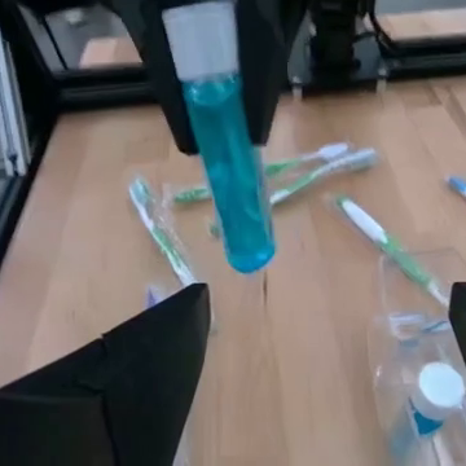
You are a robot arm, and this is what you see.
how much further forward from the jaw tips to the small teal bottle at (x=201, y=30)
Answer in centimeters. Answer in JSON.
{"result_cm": 4.3}
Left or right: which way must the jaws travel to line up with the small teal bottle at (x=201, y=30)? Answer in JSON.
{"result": "left"}
